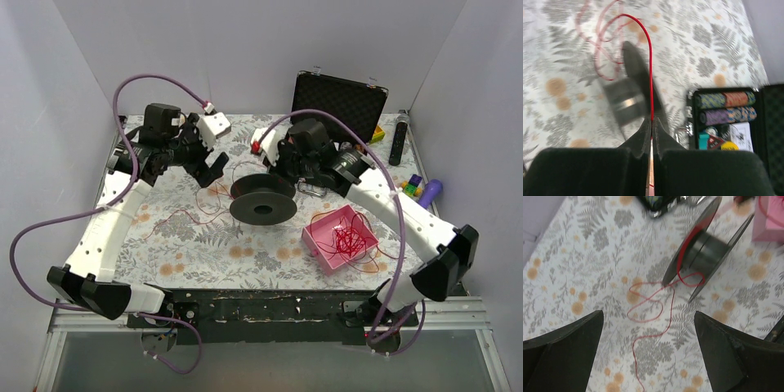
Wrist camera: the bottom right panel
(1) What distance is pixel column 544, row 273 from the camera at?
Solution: 51.5 centimeters
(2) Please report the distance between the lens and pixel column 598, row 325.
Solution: 13.7 centimeters
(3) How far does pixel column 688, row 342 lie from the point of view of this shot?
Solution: 42.6 centimeters
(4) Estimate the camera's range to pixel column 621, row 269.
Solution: 46.5 centimeters
